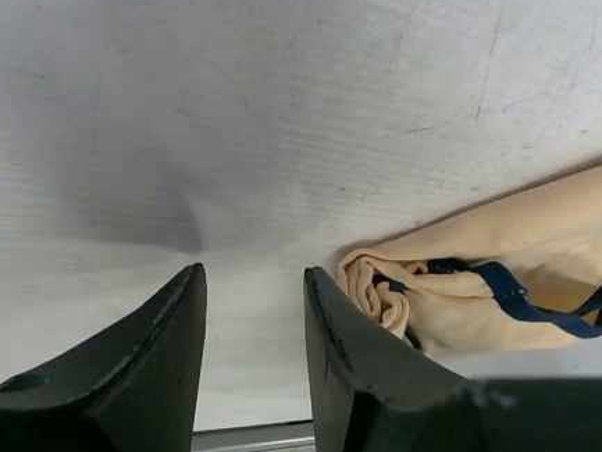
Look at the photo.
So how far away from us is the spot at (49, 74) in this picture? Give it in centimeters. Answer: 9.9 cm
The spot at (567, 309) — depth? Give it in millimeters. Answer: 218 mm
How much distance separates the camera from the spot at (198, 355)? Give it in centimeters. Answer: 13.1 cm
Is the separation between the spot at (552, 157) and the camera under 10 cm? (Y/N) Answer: N
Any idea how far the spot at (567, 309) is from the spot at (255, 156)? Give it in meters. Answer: 0.152 m
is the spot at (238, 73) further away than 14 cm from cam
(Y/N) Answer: N
